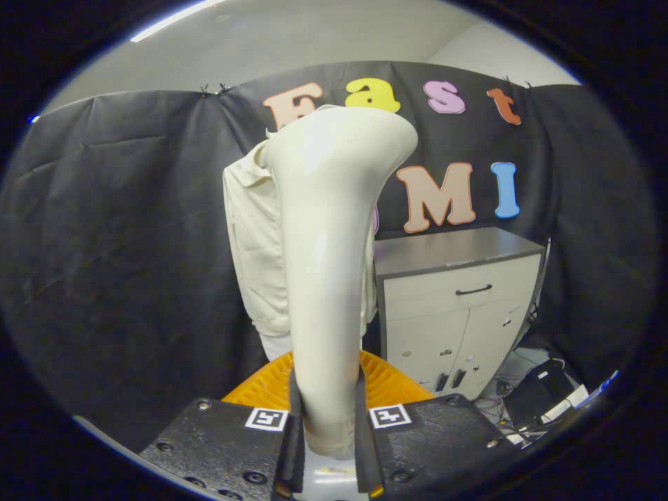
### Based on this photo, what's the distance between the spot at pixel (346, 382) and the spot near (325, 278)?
Roughly 5.9 centimetres in a straight line.

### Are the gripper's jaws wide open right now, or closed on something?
The gripper is closed around a pale, smooth object.

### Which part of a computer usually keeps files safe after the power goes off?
The storage drive

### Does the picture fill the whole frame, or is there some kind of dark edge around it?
The wide-angle view is rounded, with dark corners around it.

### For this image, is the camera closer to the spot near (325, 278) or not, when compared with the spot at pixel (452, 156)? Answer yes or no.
yes

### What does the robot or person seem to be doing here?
Apparently steaming or tending a hanging garment

